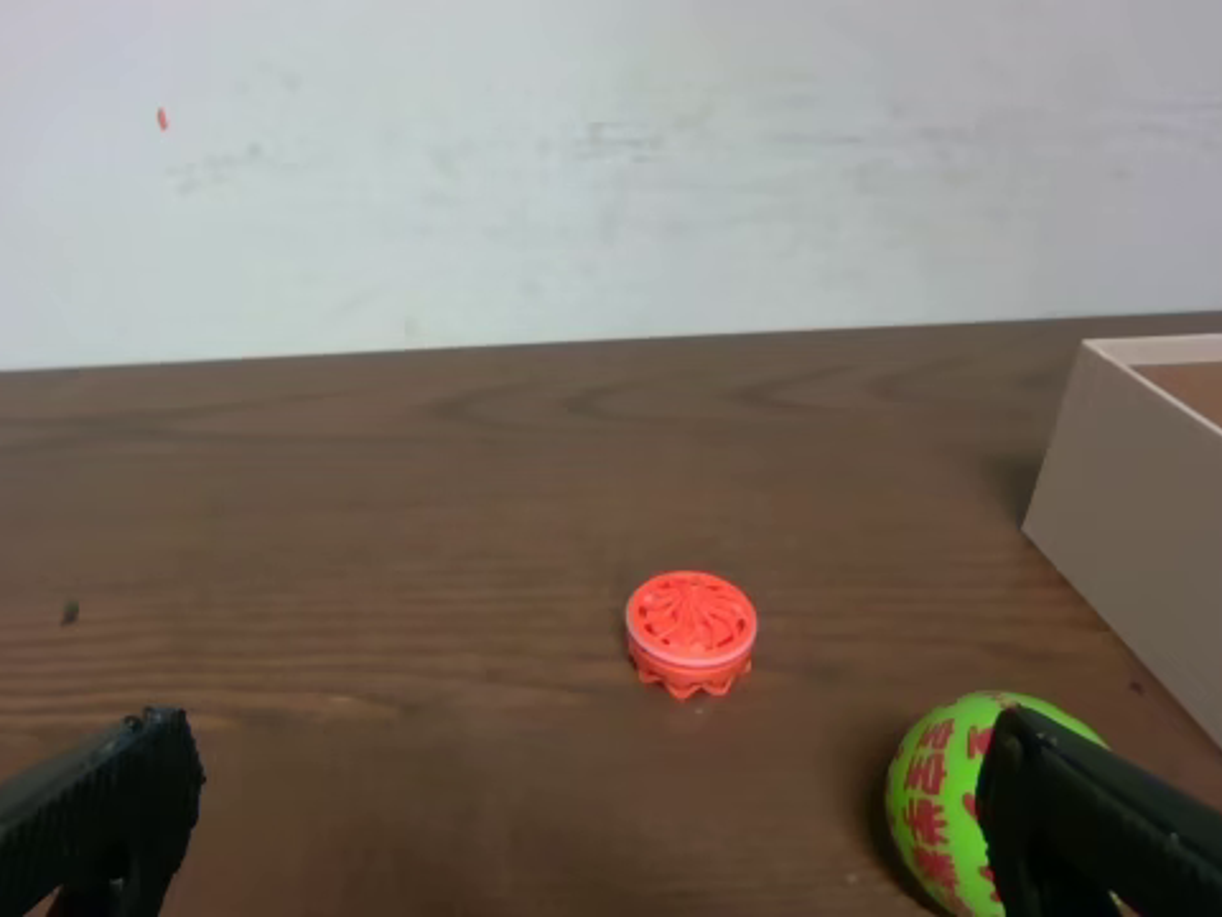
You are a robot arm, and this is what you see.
Can you confirm whether the orange disc @ x=688, y=612 is wider than 10 cm? Answer yes or no.
No
Toward the orange disc @ x=688, y=612: must the green ball @ x=938, y=760 shift left or right in the frame?
Left
Toward the orange disc @ x=688, y=612 in the image: is the green ball @ x=938, y=760 moved up or down?
Up
